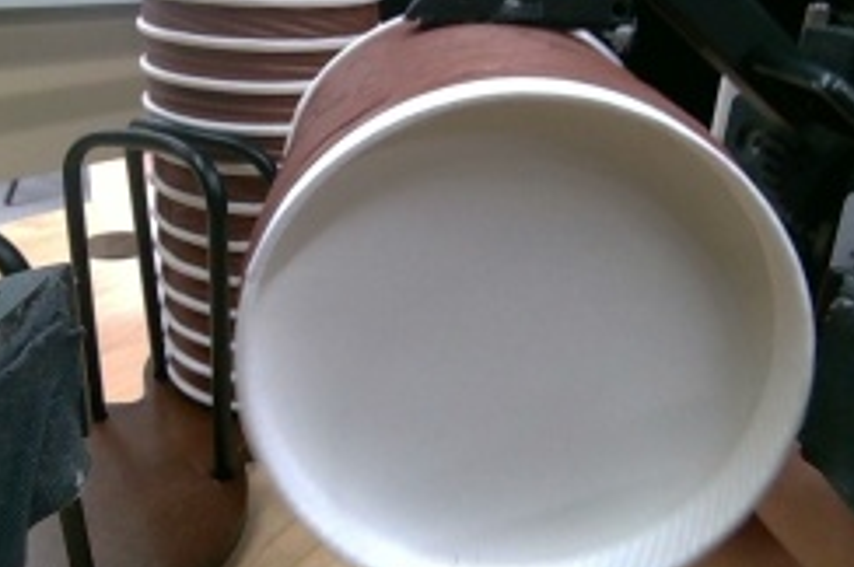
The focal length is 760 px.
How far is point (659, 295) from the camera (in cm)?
8.6
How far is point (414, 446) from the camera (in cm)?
9.2
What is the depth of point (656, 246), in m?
0.09
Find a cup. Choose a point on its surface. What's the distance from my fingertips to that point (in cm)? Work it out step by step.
Where the fingertips would meet: pixel (428, 334), depth ≈ 11.4 cm
Cup: pixel (526, 313), depth ≈ 8.8 cm
Ahead = object depth - fingertip depth = 8.8 - 11.4 = -2.6 cm
Right of the fingertips ≈ 0.9 cm
Down from the fingertips ≈ -0.4 cm
Total distance = √(ahead² + right² + down²) = √((-2.6)² + 0.9² + (-0.4)²) = 2.8 cm
